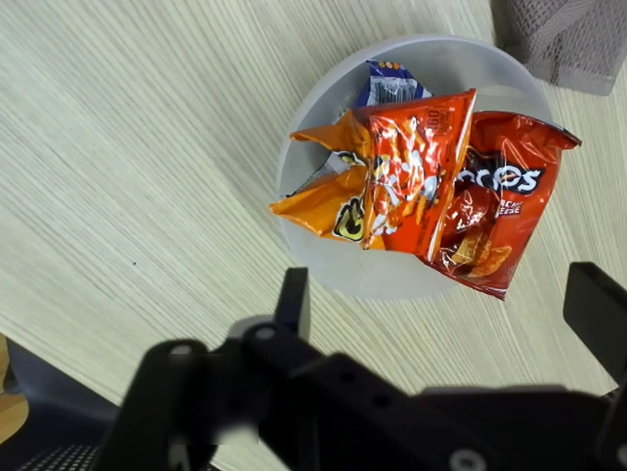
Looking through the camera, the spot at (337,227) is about 30.3 cm away.
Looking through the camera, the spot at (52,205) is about 38.4 cm away.
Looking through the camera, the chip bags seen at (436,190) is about 28.3 cm away.
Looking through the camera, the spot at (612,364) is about 12.6 cm away.
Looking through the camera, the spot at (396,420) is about 7.7 cm away.
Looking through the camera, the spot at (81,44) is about 32.6 cm away.
